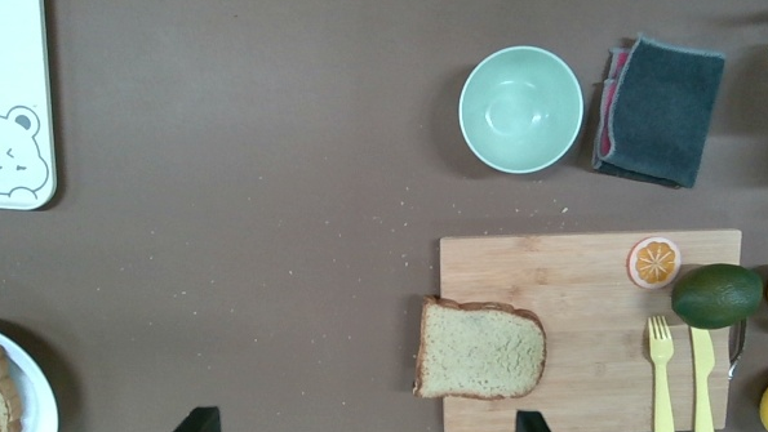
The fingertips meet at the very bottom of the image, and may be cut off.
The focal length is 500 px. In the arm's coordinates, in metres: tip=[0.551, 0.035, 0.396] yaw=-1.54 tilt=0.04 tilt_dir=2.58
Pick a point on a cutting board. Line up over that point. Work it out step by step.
Cutting board: pixel (571, 277)
Spot straight below the gripper: (399, 241)
Offset right in the picture ≈ 0.189 m
Offset up in the picture ≈ -0.041 m
Picture right, in the arm's axes = (cos(yaw), sin(yaw)) = (cos(-1.54), sin(-1.54)) = (0.031, -1.000)
Picture up, in the arm's axes = (-sin(yaw), cos(yaw)) = (1.000, 0.031)
Move = offset right * picture right + offset up * picture up = 0.189 * (0.031, -1.000) + (-0.041) * (1.000, 0.031) = (-0.035, -0.190) m
New position = tip + move = (0.551, 0.035) + (-0.035, -0.190) = (0.516, -0.155) m
Distance to move = sqrt((-0.035)^2 + (-0.190)^2) = 0.193 m
Lined up before moving (within 0.02 m)? 0.193 >= 0.02, so no
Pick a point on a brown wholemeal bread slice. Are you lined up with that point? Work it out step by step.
Brown wholemeal bread slice: pixel (482, 348)
Spot straight below the gripper: (399, 241)
Offset right in the picture ≈ 0.088 m
Offset up in the picture ≈ -0.116 m
Picture right, in the arm's axes = (cos(yaw), sin(yaw)) = (cos(-1.54), sin(-1.54)) = (0.031, -1.000)
Picture up, in the arm's axes = (-sin(yaw), cos(yaw)) = (1.000, 0.031)
Move = offset right * picture right + offset up * picture up = 0.088 * (0.031, -1.000) + (-0.116) * (1.000, 0.031) = (-0.113, -0.092) m
New position = tip + move = (0.551, 0.035) + (-0.113, -0.092) = (0.438, -0.057) m
Distance to move = sqrt((-0.113)^2 + (-0.092)^2) = 0.146 m
Lined up (within 0.02 m)? 0.146 >= 0.02, so no
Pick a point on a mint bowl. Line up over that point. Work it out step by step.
Mint bowl: pixel (522, 97)
Spot straight below the gripper: (399, 241)
Offset right in the picture ≈ 0.130 m
Offset up in the picture ≈ 0.153 m
Picture right, in the arm's axes = (cos(yaw), sin(yaw)) = (cos(-1.54), sin(-1.54)) = (0.031, -1.000)
Picture up, in the arm's axes = (-sin(yaw), cos(yaw)) = (1.000, 0.031)
Move = offset right * picture right + offset up * picture up = 0.130 * (0.031, -1.000) + 0.153 * (1.000, 0.031) = (0.157, -0.125) m
New position = tip + move = (0.551, 0.035) + (0.157, -0.125) = (0.708, -0.090) m
Distance to move = sqrt(0.157^2 + (-0.125)^2) = 0.201 m
Lined up before moving (within 0.02 m)? 0.201 >= 0.02, so no
